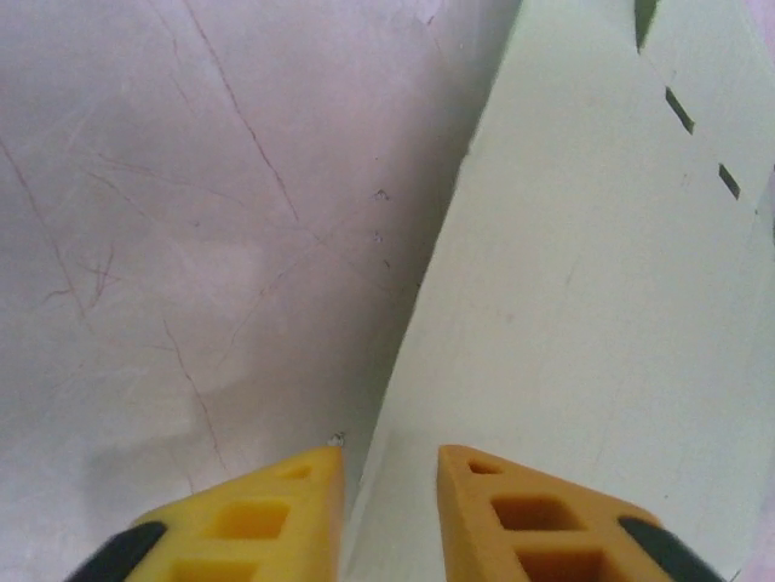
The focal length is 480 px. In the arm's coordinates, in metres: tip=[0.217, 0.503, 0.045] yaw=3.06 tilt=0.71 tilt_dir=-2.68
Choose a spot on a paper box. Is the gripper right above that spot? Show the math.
Paper box: at (581, 304)
Where the gripper would land: (324, 429)
Gap right in the picture ≈ 0.082 m
Gap up in the picture ≈ 0.025 m
Picture right, in the arm's axes = (cos(yaw), sin(yaw)) = (cos(3.06), sin(3.06)) = (-0.997, 0.082)
Picture up, in the arm's axes = (-sin(yaw), cos(yaw)) = (-0.082, -0.997)
Move = gap right × picture right + gap up × picture up = 0.082 × (-0.997, 0.082) + 0.025 × (-0.082, -0.997) = (-0.084, -0.018) m
Goal = tip + move = (0.217, 0.503) + (-0.084, -0.018) = (0.133, 0.485) m
Length of the move = √((-0.084)² + (-0.018)²) = 0.086 m
Lined up (within 0.02 m)? 0.086 ≥ 0.02, so no
